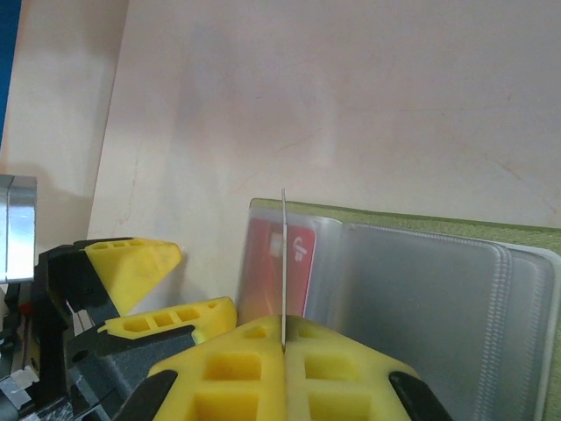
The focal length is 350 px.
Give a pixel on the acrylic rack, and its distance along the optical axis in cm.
I can't find the acrylic rack in this picture.
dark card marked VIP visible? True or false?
False
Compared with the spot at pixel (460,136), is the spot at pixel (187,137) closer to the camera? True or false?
False
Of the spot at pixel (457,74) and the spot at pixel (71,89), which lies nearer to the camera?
The spot at pixel (457,74)
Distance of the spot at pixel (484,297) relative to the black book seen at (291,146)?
I'd need a view that shows the black book, and this one doesn't.
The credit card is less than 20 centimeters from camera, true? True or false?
True
